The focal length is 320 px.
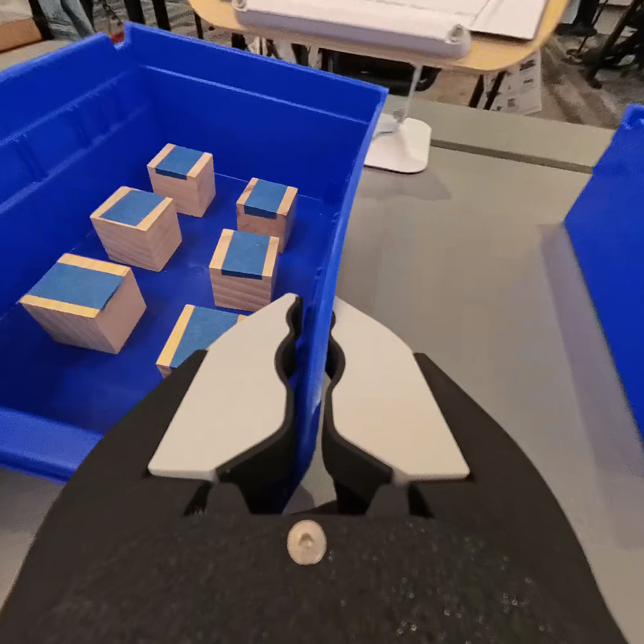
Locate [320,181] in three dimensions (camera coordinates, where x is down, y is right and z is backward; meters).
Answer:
(-0.136, -0.002, -0.307)

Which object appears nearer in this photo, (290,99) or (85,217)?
(85,217)

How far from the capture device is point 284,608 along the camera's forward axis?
4.2 centimetres

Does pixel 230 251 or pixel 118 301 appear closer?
pixel 118 301

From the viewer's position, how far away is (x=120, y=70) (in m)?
0.239

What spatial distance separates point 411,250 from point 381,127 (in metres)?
0.254

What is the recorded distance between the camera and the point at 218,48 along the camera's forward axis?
0.243 meters

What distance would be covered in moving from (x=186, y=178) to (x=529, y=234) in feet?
1.068

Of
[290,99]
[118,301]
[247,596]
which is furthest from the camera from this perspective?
[290,99]

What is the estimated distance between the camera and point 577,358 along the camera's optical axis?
23.6 cm

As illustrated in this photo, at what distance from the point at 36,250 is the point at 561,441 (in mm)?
349

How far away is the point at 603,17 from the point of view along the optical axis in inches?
168.06

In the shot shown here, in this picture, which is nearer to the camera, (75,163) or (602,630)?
(602,630)

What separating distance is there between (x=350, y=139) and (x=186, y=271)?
0.177 m

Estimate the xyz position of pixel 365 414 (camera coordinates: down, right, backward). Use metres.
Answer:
(0.022, 0.010, -0.076)

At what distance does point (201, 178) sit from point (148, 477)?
0.828ft

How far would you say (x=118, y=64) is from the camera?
0.235 m

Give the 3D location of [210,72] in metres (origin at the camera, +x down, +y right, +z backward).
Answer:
(-0.203, -0.091, -0.256)

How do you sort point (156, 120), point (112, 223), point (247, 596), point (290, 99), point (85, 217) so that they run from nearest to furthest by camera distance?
1. point (247, 596)
2. point (112, 223)
3. point (85, 217)
4. point (290, 99)
5. point (156, 120)

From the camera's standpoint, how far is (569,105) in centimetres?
275.3

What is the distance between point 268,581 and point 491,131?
0.604m

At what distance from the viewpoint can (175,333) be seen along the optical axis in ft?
0.535

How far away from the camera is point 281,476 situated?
7.6cm
